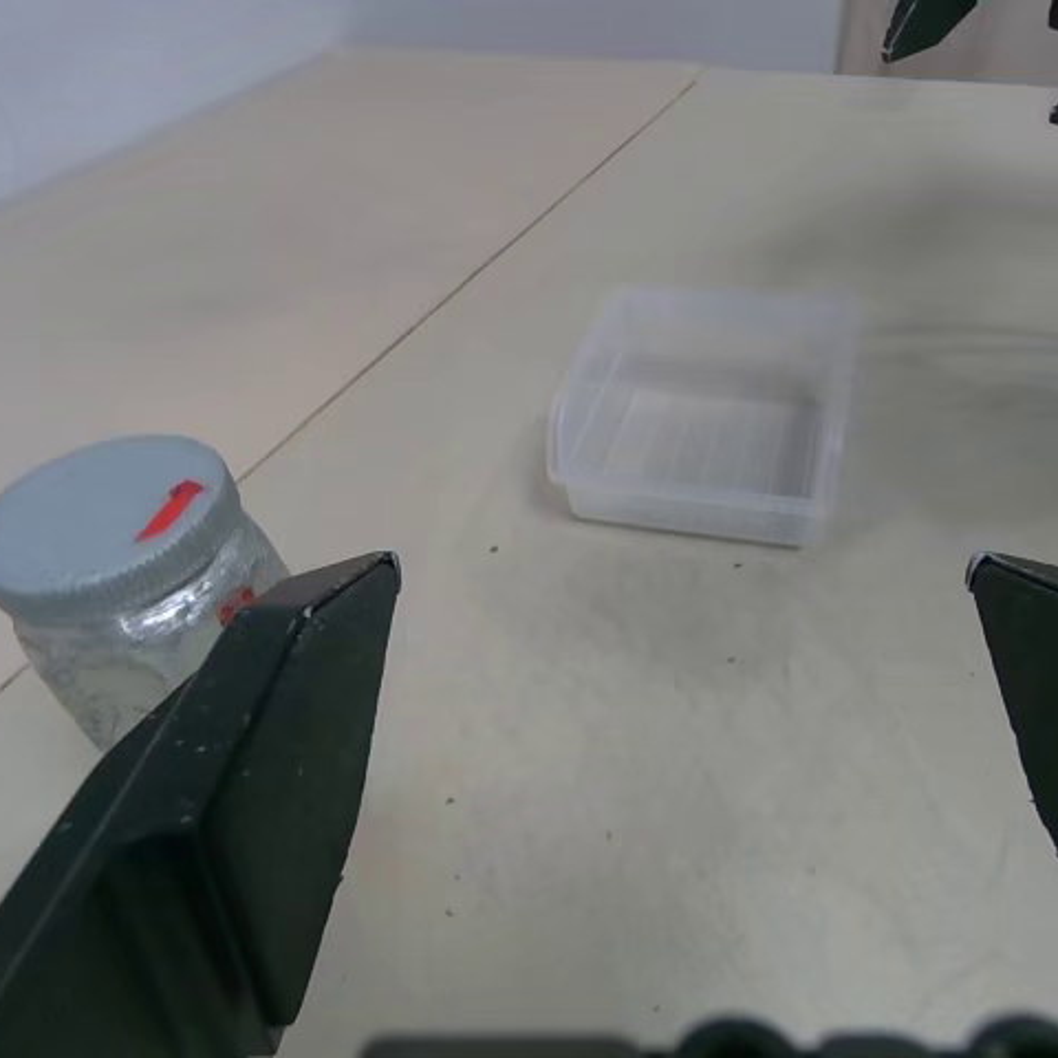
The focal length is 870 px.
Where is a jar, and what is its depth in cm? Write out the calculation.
Position in the image: (122, 552)
Edge pixels: (22, 646), (232, 479)
Size in the image = sqrt((232 - 22)^2 + (646 - 479)^2) = 268 px
Real size: about 5.7 cm
Distance = focal length * real size / size in the image = 870 * 5.7 / 268 = 18.5 cm
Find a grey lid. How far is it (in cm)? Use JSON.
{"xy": [71, 545], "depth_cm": 18.2}
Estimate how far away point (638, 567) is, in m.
0.316
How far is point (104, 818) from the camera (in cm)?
5.9
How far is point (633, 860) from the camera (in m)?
0.236
